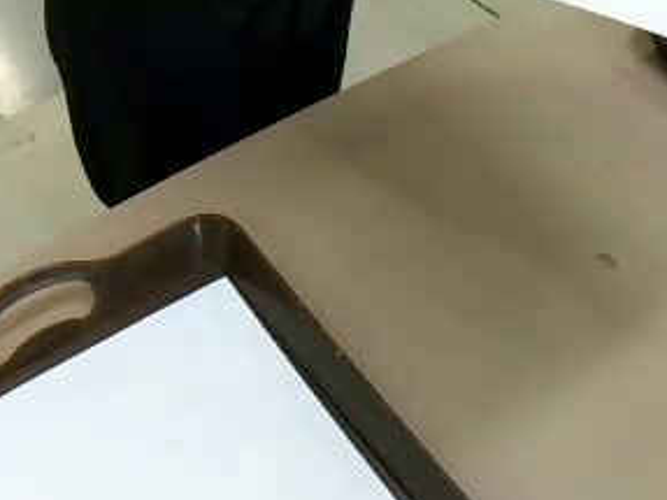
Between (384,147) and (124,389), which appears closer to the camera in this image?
(124,389)

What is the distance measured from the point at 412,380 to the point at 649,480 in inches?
6.48

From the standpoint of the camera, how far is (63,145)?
1793 millimetres

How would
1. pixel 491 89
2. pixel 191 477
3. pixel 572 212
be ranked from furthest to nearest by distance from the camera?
1. pixel 491 89
2. pixel 572 212
3. pixel 191 477

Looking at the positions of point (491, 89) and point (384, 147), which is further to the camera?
point (491, 89)

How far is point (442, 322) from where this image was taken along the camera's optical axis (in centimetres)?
54.8

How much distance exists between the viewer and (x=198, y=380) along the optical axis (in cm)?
50.7

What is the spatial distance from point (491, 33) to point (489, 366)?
13.03 inches

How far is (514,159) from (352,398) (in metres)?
0.250

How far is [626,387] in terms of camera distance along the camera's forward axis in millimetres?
525

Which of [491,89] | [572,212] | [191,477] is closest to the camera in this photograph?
[191,477]

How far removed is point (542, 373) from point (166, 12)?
455mm

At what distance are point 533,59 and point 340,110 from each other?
0.604 ft

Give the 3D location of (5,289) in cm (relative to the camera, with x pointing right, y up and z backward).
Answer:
(-21.1, -2.3, -51.0)

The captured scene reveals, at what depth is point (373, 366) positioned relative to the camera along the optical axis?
52.6 cm

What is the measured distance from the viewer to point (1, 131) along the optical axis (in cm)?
181.0

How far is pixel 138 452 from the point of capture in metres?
0.477

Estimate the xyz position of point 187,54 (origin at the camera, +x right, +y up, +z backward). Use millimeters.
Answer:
(-140, 182, -765)

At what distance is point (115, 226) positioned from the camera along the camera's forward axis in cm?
57.1

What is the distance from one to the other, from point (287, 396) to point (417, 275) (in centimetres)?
12.9

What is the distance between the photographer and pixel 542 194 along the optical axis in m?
0.617

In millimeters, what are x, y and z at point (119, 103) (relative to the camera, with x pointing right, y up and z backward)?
(-215, 145, -811)
